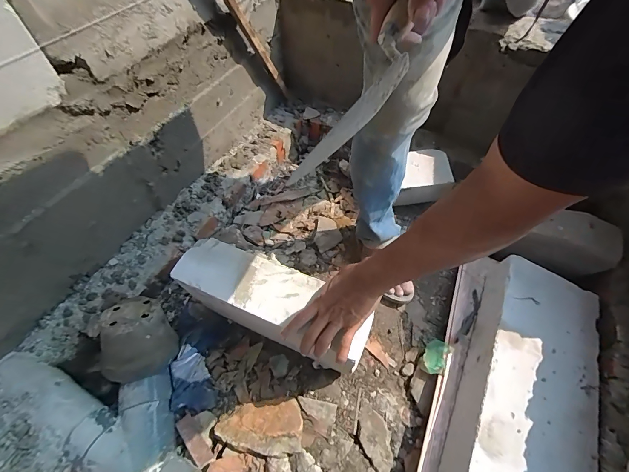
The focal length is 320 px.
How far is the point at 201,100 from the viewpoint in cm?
79.4

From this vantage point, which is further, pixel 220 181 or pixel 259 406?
pixel 220 181

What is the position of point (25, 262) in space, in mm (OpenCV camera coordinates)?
(-513, 47, 565)

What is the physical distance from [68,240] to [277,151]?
0.587m

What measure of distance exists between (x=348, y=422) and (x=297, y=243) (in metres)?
0.432

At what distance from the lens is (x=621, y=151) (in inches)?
7.90

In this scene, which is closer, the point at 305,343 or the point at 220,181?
the point at 305,343

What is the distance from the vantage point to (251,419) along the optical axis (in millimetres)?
597

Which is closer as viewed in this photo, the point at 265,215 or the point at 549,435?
the point at 549,435

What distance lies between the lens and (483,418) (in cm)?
52.9

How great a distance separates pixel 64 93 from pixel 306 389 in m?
0.693

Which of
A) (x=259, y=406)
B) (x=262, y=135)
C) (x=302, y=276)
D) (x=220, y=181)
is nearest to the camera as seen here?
(x=302, y=276)

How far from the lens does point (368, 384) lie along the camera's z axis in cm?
66.1

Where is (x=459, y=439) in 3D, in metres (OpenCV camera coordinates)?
(0.249, 0.350, 0.547)

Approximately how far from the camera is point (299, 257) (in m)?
0.825

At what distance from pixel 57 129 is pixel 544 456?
966 mm

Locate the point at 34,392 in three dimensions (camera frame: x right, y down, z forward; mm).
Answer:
(-496, 277, 563)

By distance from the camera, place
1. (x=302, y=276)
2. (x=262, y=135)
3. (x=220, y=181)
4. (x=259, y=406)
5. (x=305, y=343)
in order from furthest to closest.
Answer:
(x=262, y=135)
(x=220, y=181)
(x=259, y=406)
(x=302, y=276)
(x=305, y=343)

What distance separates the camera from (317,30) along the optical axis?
91.0cm

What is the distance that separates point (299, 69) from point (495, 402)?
1.006 metres

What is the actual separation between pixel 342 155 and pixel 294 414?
2.481 ft

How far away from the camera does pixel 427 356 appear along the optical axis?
2.195ft

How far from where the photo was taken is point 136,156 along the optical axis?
688mm
